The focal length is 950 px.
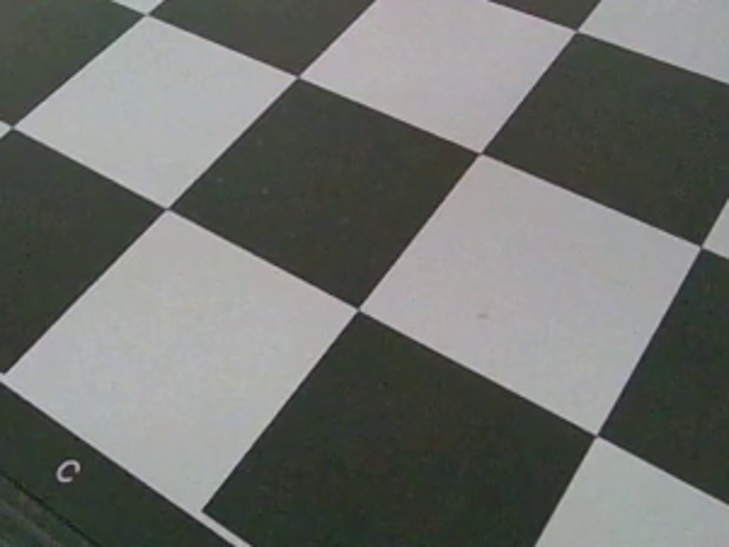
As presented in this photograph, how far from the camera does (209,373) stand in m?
0.144

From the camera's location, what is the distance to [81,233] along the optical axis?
0.161 metres

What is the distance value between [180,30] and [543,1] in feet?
0.247

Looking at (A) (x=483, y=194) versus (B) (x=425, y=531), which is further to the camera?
(A) (x=483, y=194)

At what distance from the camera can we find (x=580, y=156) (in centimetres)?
17.0

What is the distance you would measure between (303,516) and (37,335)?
2.07 inches

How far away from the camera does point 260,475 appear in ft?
0.439

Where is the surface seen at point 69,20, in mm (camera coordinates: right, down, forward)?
(-63, -54, 196)

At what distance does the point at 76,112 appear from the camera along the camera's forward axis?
7.06 inches

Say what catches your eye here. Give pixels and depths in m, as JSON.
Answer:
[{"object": "checkered board", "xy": [316, 170], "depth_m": 0.168}]

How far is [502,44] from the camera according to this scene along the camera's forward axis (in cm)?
18.8

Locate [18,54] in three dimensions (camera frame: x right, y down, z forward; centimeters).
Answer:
(-7.2, -4.6, 19.0)

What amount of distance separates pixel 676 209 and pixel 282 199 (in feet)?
0.216

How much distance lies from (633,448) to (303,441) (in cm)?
4.6

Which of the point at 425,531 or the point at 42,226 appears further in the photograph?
the point at 42,226

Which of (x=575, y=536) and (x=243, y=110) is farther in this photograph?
(x=243, y=110)

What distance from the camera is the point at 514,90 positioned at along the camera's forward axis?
0.180 meters

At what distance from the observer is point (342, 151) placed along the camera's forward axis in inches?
6.74
